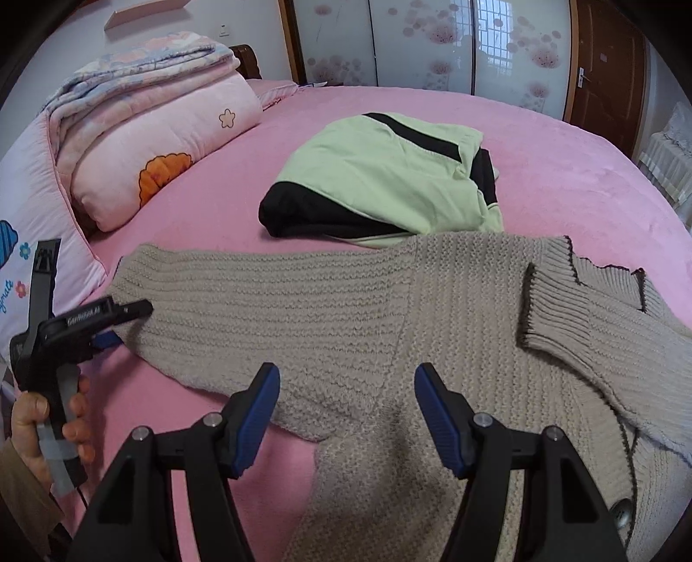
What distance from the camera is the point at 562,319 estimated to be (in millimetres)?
172

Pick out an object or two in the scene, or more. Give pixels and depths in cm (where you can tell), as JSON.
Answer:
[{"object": "beige sweater", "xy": [346, 302], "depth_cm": 22.2}, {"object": "pink bed", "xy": [562, 172]}]

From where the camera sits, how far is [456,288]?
0.682ft

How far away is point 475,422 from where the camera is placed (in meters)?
0.072

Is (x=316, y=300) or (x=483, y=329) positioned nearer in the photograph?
(x=483, y=329)

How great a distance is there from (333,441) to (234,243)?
252 millimetres

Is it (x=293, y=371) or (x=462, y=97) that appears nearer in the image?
(x=293, y=371)

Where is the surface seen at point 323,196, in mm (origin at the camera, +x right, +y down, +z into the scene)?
(-25, -107, 265)

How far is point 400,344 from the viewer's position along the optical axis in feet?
0.613

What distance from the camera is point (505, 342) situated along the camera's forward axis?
17.3cm

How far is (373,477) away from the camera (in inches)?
5.31

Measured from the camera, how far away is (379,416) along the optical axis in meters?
0.156

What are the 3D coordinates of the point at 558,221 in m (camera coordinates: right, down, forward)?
(0.292, -0.106, 0.269)

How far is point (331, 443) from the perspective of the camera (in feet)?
0.492

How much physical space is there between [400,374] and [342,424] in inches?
2.02

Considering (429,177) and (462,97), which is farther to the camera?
(462,97)

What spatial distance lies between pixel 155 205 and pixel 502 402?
62.3cm

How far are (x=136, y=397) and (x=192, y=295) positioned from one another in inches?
4.83
